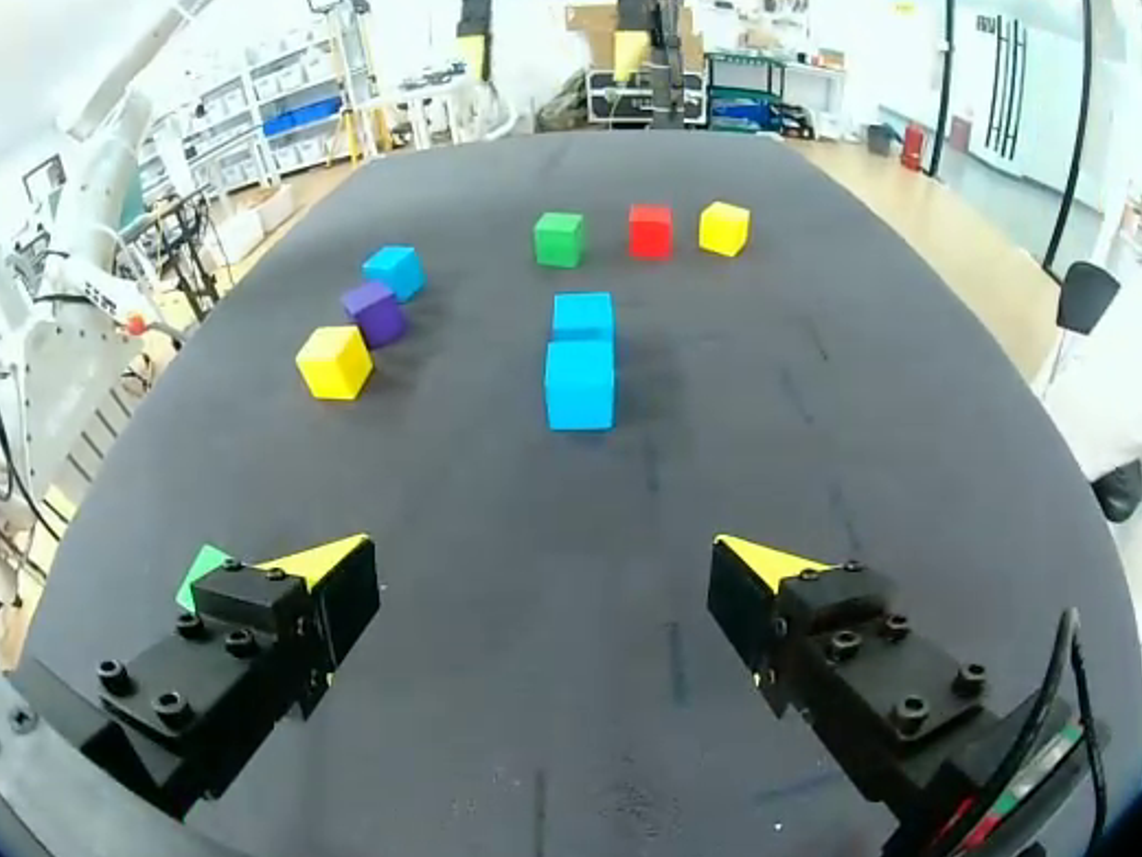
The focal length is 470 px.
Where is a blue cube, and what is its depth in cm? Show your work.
Position in the image: (577, 364)
Opposite edges: (579, 340), (579, 428)
Size in pixels = 428 - 340 = 88 px
Physical size ~ 4.0 cm
Distance = focal length * physical size / size in pixels = 470 * 4.0 / 88 = 21.4 cm
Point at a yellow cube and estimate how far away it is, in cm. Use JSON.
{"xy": [334, 362], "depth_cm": 22.6}
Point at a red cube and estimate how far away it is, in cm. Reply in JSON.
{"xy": [649, 222], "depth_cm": 31.7}
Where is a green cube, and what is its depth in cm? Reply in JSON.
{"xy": [557, 231], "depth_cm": 31.5}
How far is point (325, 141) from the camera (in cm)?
363.2
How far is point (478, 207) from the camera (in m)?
0.44
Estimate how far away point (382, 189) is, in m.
0.53
